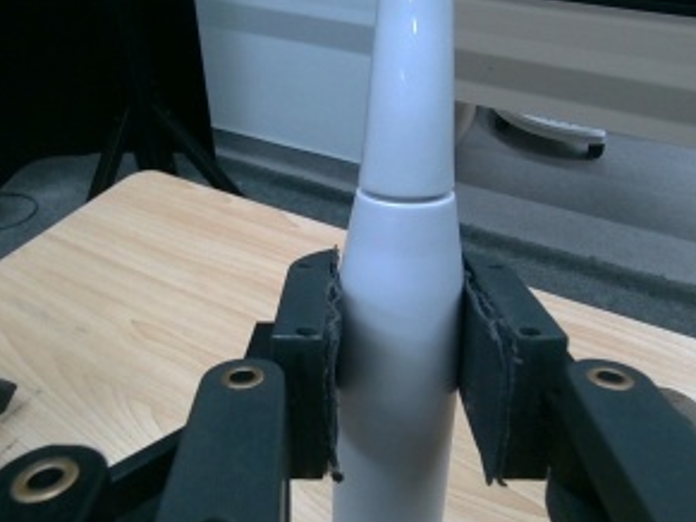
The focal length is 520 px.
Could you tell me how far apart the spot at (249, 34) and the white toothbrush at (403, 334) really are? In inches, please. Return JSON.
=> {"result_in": 58.3}
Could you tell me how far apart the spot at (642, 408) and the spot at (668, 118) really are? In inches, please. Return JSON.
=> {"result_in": 50.9}
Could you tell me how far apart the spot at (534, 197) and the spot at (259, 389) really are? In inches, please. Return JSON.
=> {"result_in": 61.2}
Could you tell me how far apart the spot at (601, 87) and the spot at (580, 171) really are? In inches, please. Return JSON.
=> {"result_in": 20.1}
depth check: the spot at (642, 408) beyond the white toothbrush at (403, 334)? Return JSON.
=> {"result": false}
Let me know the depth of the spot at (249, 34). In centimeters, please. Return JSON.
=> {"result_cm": 140.3}
